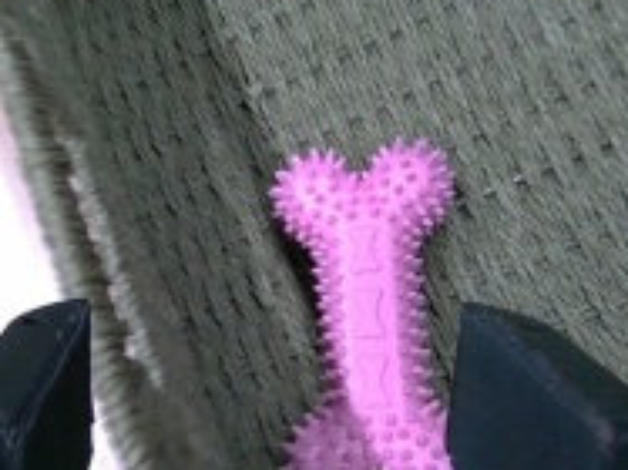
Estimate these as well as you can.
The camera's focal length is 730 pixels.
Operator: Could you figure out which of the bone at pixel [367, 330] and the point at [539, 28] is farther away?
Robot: the point at [539, 28]
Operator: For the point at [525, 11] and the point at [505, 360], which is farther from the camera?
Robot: the point at [525, 11]
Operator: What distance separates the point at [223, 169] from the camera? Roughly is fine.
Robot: 11 inches
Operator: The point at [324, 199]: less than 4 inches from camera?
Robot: no
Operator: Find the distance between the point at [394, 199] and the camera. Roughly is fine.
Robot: 9 inches
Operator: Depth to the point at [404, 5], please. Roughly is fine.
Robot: 12 inches
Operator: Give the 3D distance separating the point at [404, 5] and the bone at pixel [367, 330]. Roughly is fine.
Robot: 5 inches
